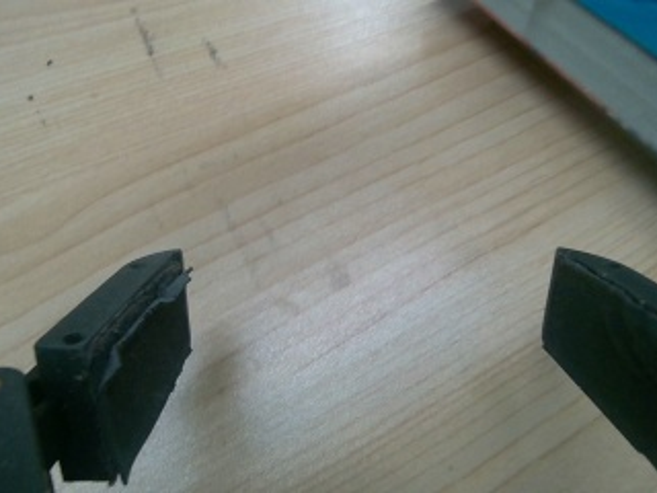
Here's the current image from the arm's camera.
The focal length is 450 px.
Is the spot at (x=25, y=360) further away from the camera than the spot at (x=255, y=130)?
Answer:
Nope
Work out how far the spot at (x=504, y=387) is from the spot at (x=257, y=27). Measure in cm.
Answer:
About 15.3 cm
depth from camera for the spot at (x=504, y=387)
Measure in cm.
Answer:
About 11.5 cm
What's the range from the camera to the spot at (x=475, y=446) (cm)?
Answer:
About 10.9 cm
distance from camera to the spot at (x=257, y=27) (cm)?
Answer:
About 17.2 cm
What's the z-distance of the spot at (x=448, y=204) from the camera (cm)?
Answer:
About 13.9 cm
